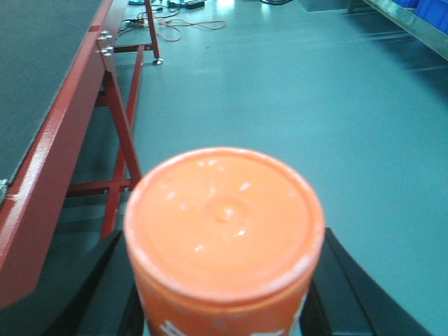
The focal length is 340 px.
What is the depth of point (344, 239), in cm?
132.5
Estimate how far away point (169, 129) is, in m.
1.861
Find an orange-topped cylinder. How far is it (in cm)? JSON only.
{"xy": [226, 224], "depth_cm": 8.9}
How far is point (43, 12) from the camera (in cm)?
109.4
